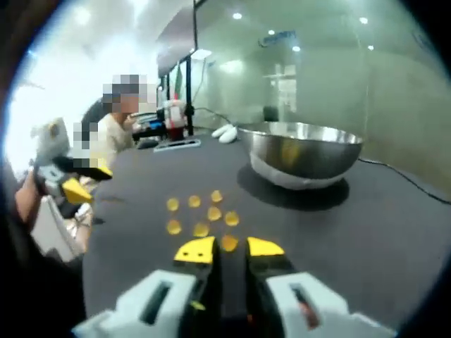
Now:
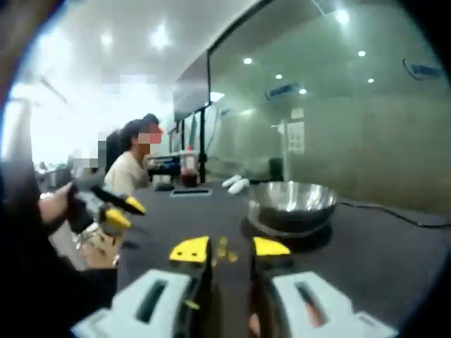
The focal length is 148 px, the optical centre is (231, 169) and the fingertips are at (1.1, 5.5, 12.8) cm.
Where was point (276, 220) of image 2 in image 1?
[291, 160]
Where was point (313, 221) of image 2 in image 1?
[336, 165]
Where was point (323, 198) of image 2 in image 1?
[341, 138]
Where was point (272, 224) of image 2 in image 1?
[285, 166]
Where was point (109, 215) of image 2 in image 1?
[66, 189]
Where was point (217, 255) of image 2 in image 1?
[209, 220]
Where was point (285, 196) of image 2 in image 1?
[295, 135]
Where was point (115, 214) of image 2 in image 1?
[72, 186]
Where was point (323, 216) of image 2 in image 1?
[347, 160]
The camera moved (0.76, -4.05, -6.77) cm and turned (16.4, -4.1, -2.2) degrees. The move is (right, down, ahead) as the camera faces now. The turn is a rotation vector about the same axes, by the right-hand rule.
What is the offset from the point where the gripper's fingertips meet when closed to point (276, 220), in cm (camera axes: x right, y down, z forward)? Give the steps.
Match in image 1: (291, 160)
Lens distortion: small
With the camera's turn undone = (291, 160) rotated by (-16.4, 4.1, 2.2) degrees = (305, 206)
Disparity in x = 305 - 276 = 29 px
Pixels from centre = 305 - 231 = 74 px
Depth = (focal length × move right - pixels from centre × move ahead) / disparity = (148 × 0.76 - 74 × (-6.77)) / 29 = (112.48 - (-500.98)) / 29 = 613.46 / 29 = 21.2 cm
Right of the camera ≈ 6.9 cm
Down from the camera ≈ 7.7 cm
Offset = (right, down, depth) - fingertips = (6.9, 7.7, 21.2) - (1.1, 5.5, 12.8) = (5.8, 2.2, 8.4) cm
If I closed now, would that point be between the fingertips? no
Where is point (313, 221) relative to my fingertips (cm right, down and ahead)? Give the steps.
Match in image 1: (336, 165)
Lens distortion: too large to triangulate
Depth ≈ 19.0 cm
Right of the camera ≈ 12.5 cm
Down from the camera ≈ 7.8 cm
Offset = (right, down, depth) - fingertips = (12.5, 7.8, 19.0) - (1.1, 5.5, 12.8) = (11.4, 2.3, 6.2) cm
If I closed now, would that point be between the fingertips? no
